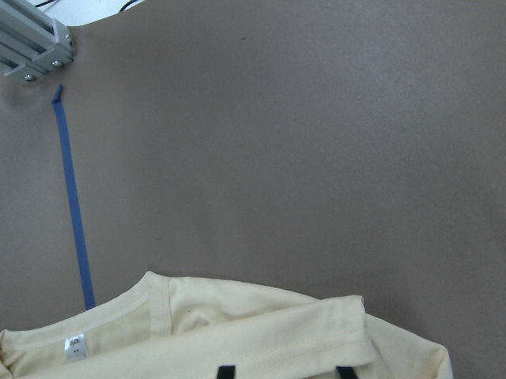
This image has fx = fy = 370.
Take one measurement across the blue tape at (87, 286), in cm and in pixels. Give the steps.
True size ≈ 20.2 cm
Edge pixels: (56, 90), (89, 308)
Size in pixels = √((89 − 56)² + (308 − 90)²) = 220 px
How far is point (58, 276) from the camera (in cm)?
31.3
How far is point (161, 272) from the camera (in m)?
0.285
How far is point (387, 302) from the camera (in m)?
0.234
